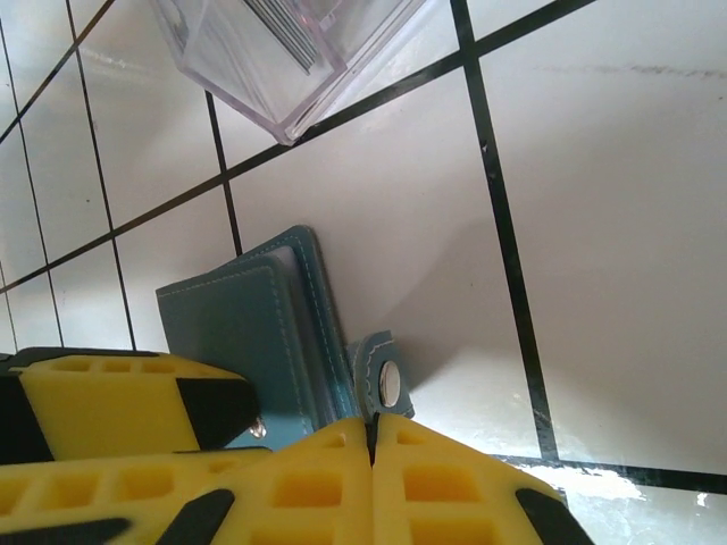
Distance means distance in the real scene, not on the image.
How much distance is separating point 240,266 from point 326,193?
35 millimetres

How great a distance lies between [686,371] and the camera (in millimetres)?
87

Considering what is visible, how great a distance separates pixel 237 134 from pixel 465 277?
0.326 feet

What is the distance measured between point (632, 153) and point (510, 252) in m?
0.032

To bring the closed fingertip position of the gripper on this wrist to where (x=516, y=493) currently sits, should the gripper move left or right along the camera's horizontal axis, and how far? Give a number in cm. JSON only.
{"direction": "right", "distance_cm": 1.9}

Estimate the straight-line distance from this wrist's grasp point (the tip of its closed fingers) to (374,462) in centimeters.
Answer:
2.3

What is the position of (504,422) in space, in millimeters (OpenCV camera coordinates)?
(35, 36, 111)

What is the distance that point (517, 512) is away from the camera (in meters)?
0.057

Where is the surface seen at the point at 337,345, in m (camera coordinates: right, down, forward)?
(-0.008, 0.021, 0.135)

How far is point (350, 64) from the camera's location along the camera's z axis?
127 mm

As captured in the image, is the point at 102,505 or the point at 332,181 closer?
the point at 102,505

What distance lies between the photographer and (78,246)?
25.7cm

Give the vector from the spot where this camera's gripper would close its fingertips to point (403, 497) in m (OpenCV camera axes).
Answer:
(0.004, -0.004, -0.032)

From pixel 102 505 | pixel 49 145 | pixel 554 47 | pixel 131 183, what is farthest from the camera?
pixel 49 145

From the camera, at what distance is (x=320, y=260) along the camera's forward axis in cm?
14.0

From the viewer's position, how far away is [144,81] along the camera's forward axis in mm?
194

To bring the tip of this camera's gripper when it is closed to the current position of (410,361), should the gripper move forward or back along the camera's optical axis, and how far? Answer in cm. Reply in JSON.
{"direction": "forward", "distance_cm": 3.3}

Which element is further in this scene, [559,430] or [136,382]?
[136,382]

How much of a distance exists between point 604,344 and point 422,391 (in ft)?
0.162

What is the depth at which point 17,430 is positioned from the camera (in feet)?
0.388

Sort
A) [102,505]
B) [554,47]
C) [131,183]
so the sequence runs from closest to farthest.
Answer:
[102,505] < [554,47] < [131,183]

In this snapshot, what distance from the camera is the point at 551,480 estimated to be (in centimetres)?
10.6

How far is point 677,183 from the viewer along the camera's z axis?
0.278 ft

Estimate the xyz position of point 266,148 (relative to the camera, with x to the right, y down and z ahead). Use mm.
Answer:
(-33, -44, 152)

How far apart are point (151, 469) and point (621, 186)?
11.0 cm

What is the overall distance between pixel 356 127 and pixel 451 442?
0.090 metres

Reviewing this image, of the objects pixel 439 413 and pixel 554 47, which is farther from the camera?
pixel 439 413
